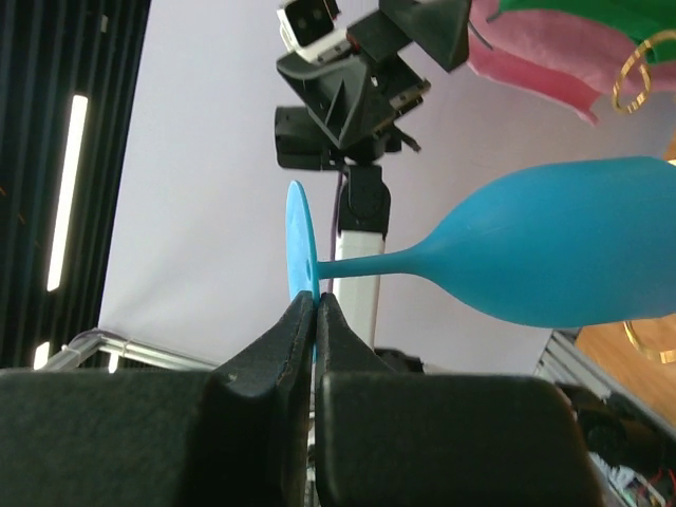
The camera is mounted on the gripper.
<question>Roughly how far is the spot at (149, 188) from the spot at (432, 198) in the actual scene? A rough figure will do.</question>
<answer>approx. 22 in</answer>
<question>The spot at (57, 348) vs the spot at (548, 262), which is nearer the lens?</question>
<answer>the spot at (548, 262)</answer>
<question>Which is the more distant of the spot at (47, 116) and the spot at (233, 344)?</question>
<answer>the spot at (47, 116)</answer>
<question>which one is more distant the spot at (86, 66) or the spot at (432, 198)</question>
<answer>the spot at (86, 66)</answer>
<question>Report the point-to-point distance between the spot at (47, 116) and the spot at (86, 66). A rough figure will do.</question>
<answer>approx. 16 in</answer>
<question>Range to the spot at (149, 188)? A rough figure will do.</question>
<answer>approx. 31 in</answer>
